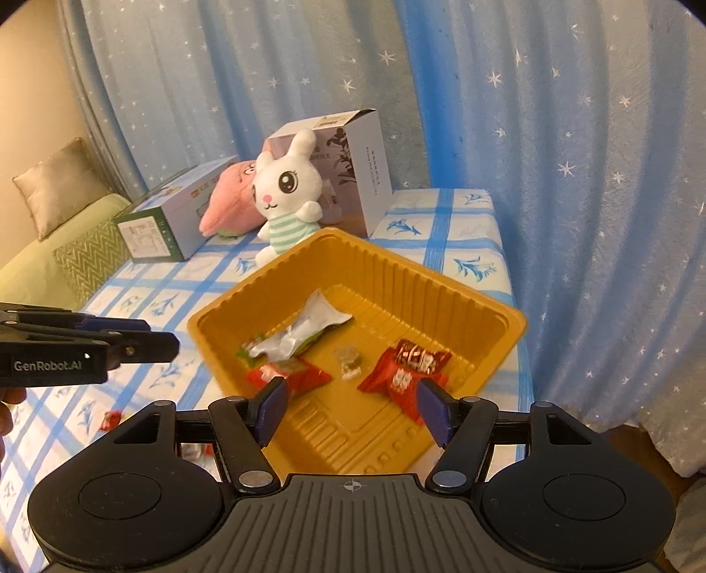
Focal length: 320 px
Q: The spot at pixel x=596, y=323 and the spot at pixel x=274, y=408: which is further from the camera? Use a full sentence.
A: Ranking the spot at pixel x=596, y=323 and the spot at pixel x=274, y=408 by depth, the farther comes out as the spot at pixel x=596, y=323.
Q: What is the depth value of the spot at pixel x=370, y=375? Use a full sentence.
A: The distance from the camera to the spot at pixel x=370, y=375 is 28.5 centimeters.
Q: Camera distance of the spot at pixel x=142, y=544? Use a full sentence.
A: The camera is separated from the spot at pixel x=142, y=544 by 3.4 centimeters.
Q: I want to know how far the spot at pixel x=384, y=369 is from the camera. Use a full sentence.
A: The camera is separated from the spot at pixel x=384, y=369 by 28.1 centimeters.
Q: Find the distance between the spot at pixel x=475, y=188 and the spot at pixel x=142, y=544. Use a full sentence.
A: A string stretched from the spot at pixel x=475, y=188 to the spot at pixel x=142, y=544 would measure 67.4 centimeters.
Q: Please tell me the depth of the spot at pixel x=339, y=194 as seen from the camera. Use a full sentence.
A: Seen from the camera, the spot at pixel x=339, y=194 lies at a depth of 47.3 centimeters.
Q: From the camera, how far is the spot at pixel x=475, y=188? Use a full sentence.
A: From where the picture was taken, the spot at pixel x=475, y=188 is about 58.8 centimeters away.
